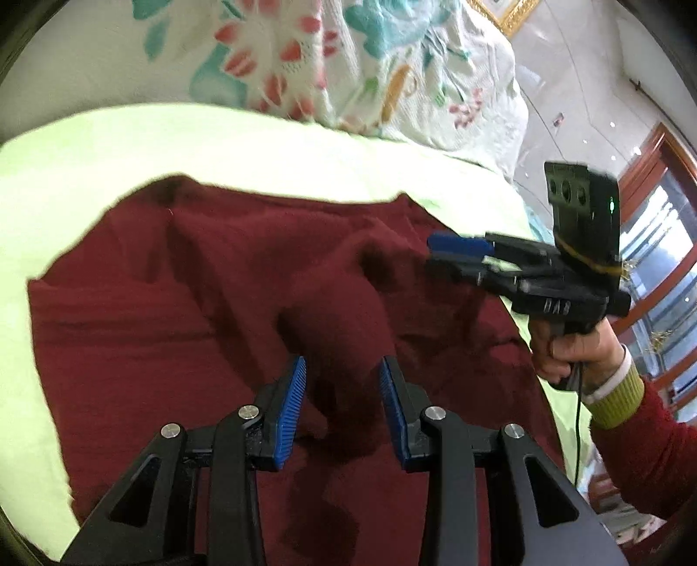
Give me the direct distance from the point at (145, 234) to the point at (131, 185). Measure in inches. 2.8 inches.
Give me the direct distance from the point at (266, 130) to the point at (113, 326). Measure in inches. 11.1 inches.
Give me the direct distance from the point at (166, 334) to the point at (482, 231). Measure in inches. 18.7 inches.
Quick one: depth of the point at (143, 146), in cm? 18.4 centimeters.
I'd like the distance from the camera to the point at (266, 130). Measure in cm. 28.2 centimeters.
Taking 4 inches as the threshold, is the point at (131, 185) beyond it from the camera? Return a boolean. True
